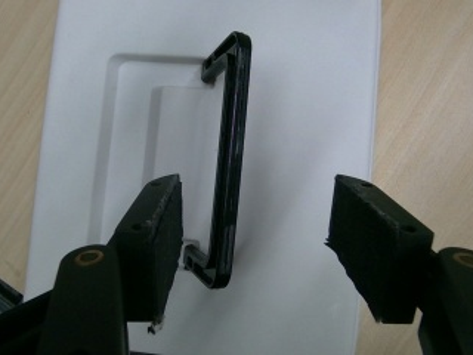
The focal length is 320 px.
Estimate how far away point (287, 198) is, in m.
0.166
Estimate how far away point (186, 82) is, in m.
0.172
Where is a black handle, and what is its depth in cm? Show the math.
Pixel: (229, 58)
Opposite edges: (205, 284), (230, 35)
Size in the image = √((230 - 205)² + (284 - 35)²) = 250 px
Real size ≈ 10.5 cm
Depth = focal length × real size / size in the image = 320 × 10.5 / 250 = 13.4 cm
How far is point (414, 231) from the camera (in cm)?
7.1
